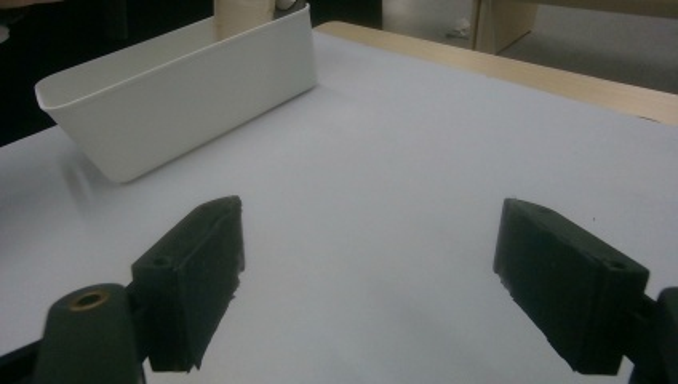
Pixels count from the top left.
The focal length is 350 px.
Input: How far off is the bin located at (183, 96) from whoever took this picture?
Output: 340mm.
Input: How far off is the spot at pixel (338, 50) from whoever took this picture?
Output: 517mm.
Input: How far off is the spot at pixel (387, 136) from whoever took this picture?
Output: 346mm.
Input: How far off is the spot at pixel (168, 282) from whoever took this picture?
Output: 63mm.
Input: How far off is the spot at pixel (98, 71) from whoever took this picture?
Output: 365mm.
